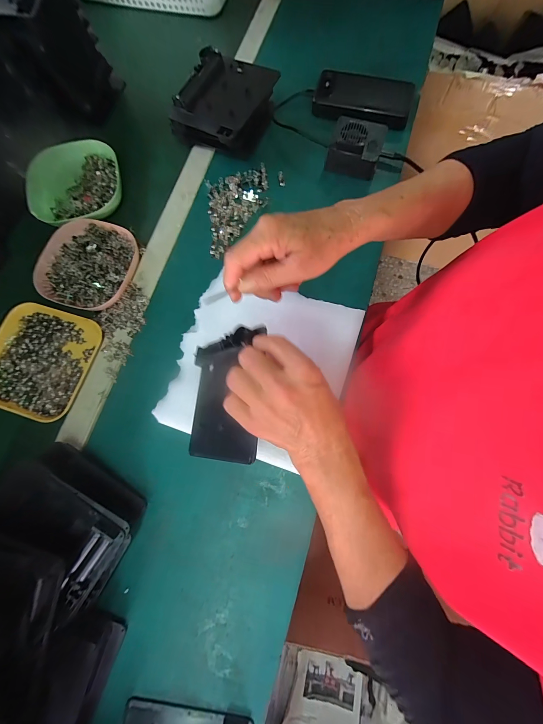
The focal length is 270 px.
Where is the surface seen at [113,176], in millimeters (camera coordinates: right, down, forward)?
(-250, -293, 432)

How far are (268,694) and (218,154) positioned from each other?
0.704 metres

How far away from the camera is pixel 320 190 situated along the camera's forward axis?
1.441 feet

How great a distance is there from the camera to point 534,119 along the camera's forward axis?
0.651 meters

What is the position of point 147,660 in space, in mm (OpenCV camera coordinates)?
(-131, 317, 291)

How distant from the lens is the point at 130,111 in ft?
1.673

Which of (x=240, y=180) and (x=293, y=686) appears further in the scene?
(x=293, y=686)

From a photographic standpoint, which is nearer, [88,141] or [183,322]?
[183,322]

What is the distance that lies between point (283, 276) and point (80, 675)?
1.496ft

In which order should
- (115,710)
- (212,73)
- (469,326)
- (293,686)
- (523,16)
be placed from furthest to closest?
1. (523,16)
2. (293,686)
3. (212,73)
4. (115,710)
5. (469,326)

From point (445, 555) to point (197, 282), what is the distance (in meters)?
0.397

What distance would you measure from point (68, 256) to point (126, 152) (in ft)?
0.852

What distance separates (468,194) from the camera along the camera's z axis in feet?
0.821

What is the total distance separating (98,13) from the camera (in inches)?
21.76

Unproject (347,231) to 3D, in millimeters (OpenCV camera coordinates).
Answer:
(64, -109, 229)

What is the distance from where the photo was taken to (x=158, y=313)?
387mm

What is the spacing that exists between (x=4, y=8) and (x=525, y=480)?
0.758 metres

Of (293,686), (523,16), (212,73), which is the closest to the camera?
(212,73)

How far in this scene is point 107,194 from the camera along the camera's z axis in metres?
0.426

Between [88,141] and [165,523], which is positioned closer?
[165,523]

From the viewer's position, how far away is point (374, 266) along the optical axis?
0.360 m

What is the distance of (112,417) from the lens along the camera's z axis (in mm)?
355

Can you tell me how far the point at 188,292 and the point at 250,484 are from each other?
0.891 ft
